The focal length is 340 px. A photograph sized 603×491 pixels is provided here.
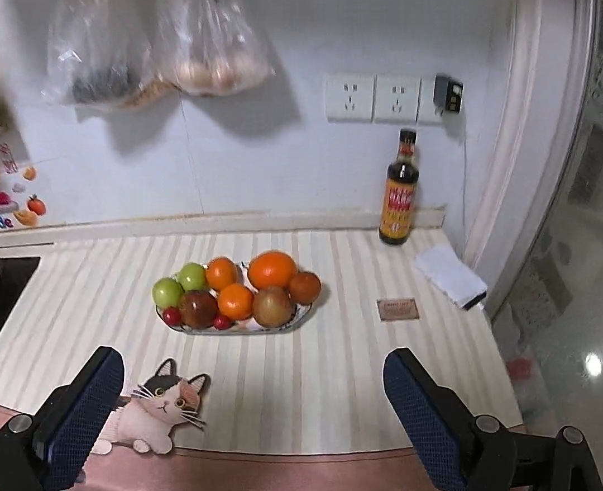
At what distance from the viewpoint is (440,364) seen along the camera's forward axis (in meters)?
0.509

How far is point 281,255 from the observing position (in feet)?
1.932

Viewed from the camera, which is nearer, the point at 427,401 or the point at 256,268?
the point at 427,401

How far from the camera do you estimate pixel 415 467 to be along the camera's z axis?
1.260 ft

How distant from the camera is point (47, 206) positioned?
68.1 centimetres

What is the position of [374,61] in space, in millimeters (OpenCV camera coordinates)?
(139, -322, 539)

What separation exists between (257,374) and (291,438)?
116 mm

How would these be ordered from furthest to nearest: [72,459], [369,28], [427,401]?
[369,28]
[427,401]
[72,459]

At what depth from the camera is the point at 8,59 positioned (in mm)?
426

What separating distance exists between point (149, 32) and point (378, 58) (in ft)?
1.269

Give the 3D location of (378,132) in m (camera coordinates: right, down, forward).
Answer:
(0.153, -0.216, 0.635)

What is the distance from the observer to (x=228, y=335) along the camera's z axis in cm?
55.3

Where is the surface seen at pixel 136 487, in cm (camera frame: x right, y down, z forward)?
(-21.1, 33.1, 34.2)

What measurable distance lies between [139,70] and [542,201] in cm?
75.8

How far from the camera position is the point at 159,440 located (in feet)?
1.324

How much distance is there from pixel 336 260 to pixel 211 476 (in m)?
0.460

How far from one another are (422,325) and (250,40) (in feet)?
1.748

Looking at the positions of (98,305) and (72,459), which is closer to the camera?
(72,459)

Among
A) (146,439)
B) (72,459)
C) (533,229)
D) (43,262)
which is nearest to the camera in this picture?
(72,459)

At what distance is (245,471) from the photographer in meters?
0.381

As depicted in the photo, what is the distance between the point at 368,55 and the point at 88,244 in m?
0.747

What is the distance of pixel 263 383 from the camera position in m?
0.487

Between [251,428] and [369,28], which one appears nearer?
[251,428]
